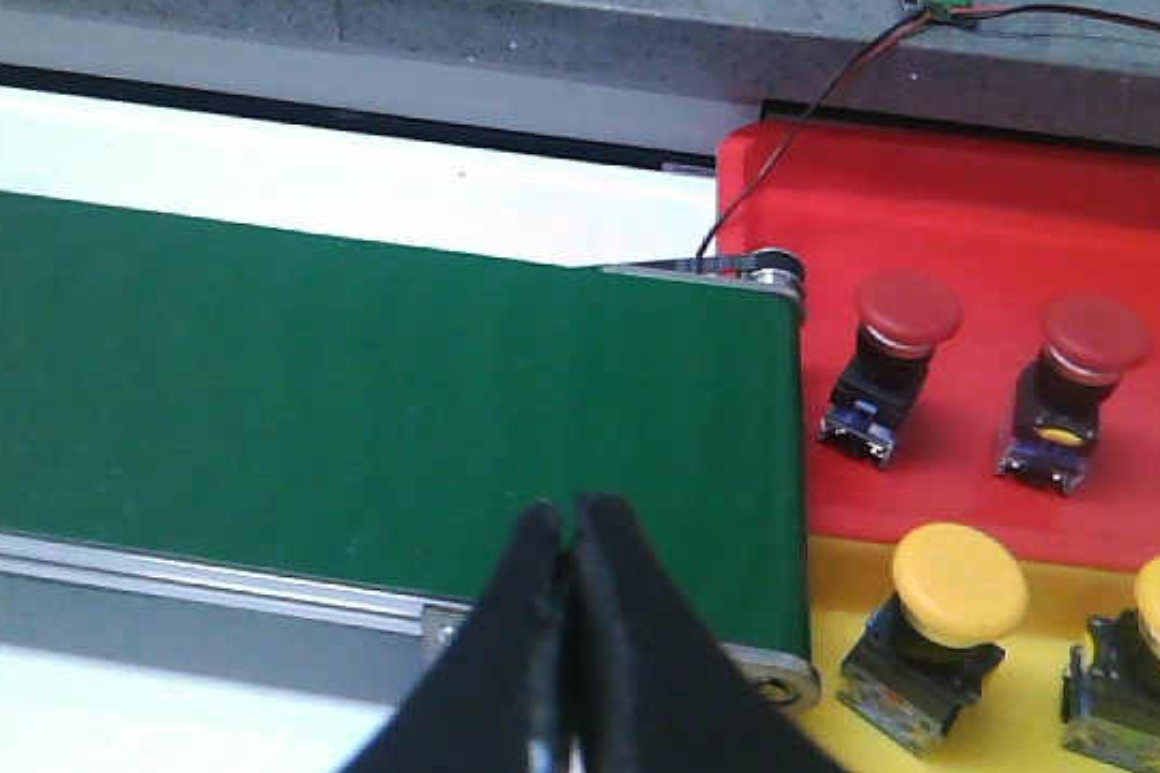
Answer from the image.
**With an aperture of 50 mm, is the gripper too narrow for the red button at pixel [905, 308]? (yes/no)**
no

**In which horizontal direction must the red plastic tray at pixel [1021, 224] be translated to be centred in the frame?**
left

**Tell me which way the red button should move sideways to be centred in the frame.**
left

